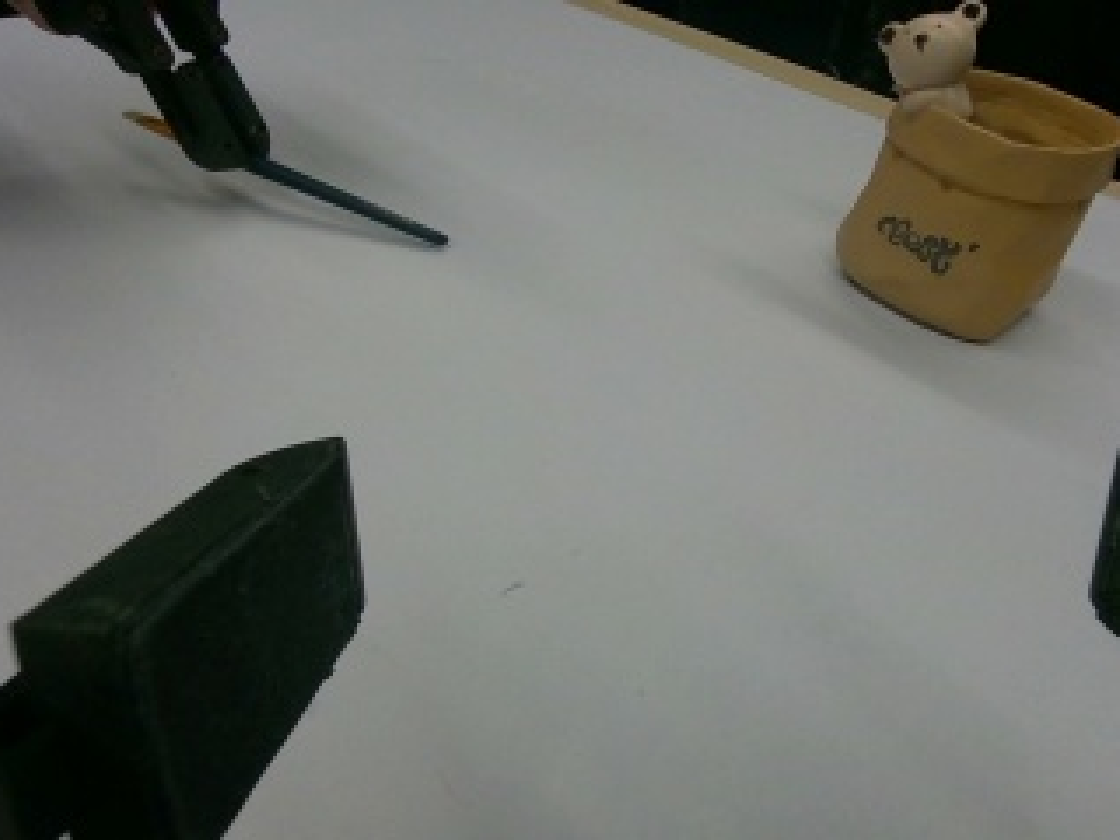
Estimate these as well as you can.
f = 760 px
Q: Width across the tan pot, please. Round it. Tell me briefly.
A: Something like 7 cm.
